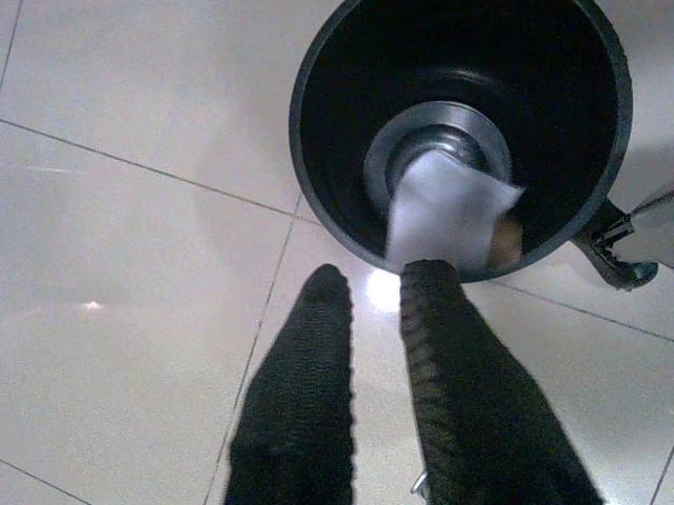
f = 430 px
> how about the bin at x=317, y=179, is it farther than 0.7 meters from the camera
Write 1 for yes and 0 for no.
0
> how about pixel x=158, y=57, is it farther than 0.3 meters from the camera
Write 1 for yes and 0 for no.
1
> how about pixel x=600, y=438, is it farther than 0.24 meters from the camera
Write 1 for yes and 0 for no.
1
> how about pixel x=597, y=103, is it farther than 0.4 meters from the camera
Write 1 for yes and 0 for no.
0
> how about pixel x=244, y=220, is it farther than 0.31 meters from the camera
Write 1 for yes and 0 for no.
1
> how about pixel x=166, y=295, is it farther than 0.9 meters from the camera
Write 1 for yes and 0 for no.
0
